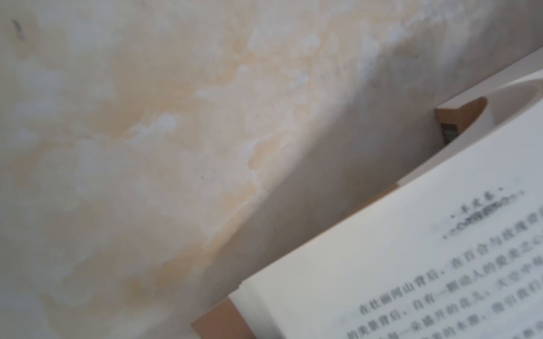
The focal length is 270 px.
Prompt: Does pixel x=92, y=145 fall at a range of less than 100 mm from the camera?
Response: Yes

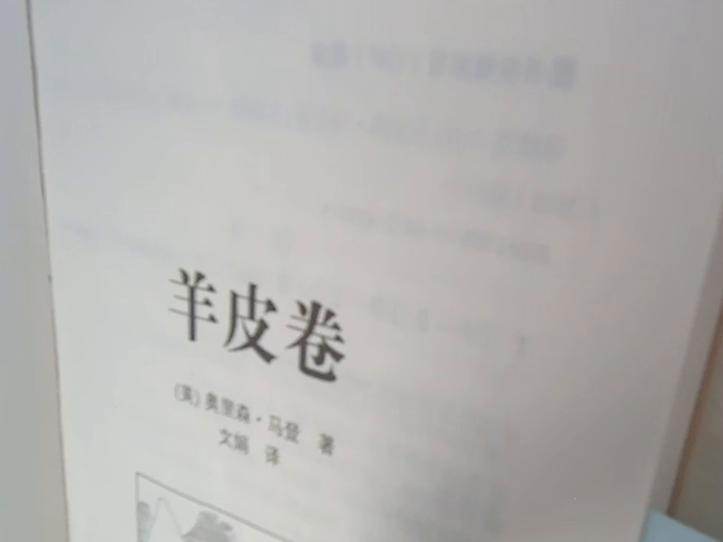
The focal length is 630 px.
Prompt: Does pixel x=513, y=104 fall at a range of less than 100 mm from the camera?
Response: Yes

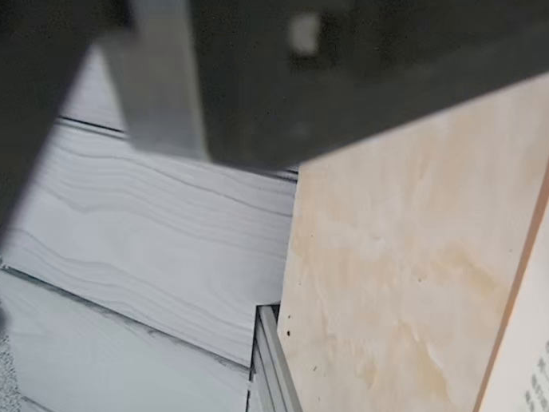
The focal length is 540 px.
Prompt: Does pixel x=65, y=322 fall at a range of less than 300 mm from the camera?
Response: No

